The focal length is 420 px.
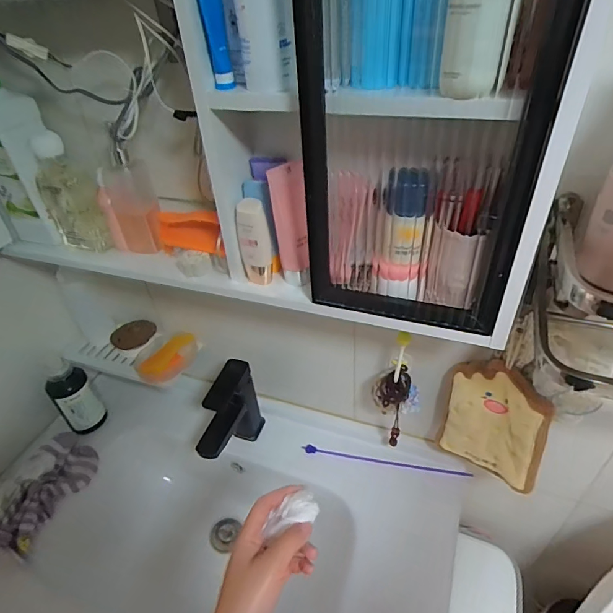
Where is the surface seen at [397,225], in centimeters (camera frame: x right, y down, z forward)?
(9.1, -8.0, 42.0)

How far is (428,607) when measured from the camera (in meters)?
0.57

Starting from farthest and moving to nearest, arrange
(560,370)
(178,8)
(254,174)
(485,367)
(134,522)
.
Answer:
(134,522), (485,367), (254,174), (560,370), (178,8)

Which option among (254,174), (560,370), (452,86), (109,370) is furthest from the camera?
(109,370)

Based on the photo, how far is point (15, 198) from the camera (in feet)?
2.03

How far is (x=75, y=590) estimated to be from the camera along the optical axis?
73.2cm

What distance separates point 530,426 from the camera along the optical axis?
54.2 cm

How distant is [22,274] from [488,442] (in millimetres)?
823

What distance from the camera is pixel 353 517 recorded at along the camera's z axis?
0.68m

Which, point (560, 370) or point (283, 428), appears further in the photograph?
point (283, 428)

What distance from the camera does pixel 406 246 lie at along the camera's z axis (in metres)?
0.43

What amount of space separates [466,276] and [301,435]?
0.49 m

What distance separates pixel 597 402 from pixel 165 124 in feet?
2.14

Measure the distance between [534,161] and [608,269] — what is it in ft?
0.46

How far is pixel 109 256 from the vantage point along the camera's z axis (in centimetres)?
61.8

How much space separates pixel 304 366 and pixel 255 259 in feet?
1.12

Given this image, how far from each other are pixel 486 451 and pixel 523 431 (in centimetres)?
9.8

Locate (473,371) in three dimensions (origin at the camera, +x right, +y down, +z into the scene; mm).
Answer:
(235, 92, 594)

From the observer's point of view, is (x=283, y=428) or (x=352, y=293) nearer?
(x=352, y=293)

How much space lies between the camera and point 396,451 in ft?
2.51

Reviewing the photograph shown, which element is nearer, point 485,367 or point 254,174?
point 254,174

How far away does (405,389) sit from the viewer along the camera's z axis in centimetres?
64.9

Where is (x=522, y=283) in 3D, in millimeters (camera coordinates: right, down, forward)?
(202, -21, 397)
